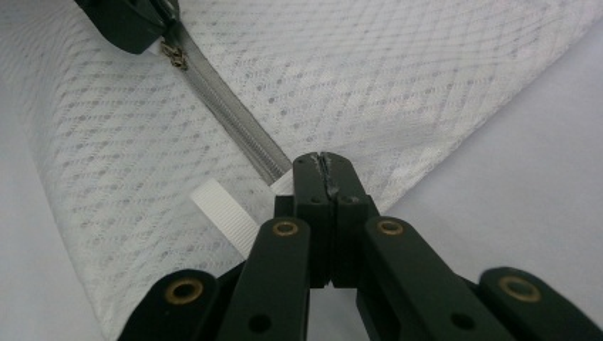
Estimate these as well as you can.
**depth of the point at (24, 266)
A: 244 mm
B: 486 mm
C: 122 mm**
C

**depth of the point at (233, 161)
A: 31 mm
B: 62 mm
C: 123 mm**
C

**depth of the point at (390, 128)
A: 29 mm
B: 110 mm
C: 56 mm
D: 15 mm**
B

**depth of the point at (535, 56)
A: 120 mm
B: 59 mm**
A

**depth of the point at (398, 164)
A: 58 mm
B: 204 mm
C: 109 mm
D: 31 mm**
C

**depth of the point at (346, 269)
A: 37 mm
B: 299 mm
C: 148 mm
D: 74 mm**
D

